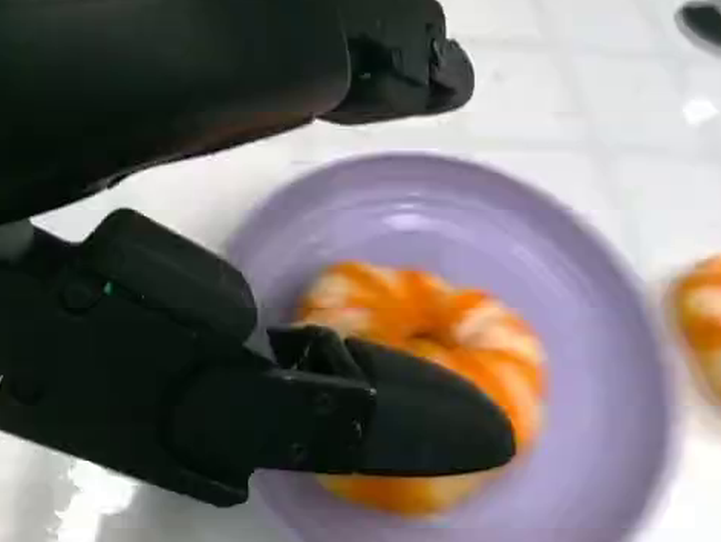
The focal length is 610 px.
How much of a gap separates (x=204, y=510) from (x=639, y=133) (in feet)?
1.071

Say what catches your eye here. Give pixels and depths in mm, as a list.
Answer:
- plate [597,412]: 262 mm

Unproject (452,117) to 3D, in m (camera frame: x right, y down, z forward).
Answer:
(0.054, -0.092, 0.356)

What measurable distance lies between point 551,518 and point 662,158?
9.30 inches

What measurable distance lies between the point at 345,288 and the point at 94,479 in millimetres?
117

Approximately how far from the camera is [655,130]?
0.378 metres

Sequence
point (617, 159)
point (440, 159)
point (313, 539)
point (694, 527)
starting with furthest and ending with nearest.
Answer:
point (617, 159)
point (440, 159)
point (694, 527)
point (313, 539)

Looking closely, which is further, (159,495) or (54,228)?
(54,228)

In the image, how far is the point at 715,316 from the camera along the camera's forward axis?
27.5cm

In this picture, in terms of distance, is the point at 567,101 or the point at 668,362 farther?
the point at 567,101

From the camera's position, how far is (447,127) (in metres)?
0.350

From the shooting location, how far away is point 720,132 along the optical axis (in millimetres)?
386

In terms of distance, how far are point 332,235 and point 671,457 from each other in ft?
0.563

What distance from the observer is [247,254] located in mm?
263

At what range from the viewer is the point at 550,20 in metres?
0.424

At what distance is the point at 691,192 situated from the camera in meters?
0.353

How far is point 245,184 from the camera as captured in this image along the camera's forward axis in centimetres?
30.7

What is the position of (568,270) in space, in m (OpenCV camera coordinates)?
(0.101, 0.000, 0.294)
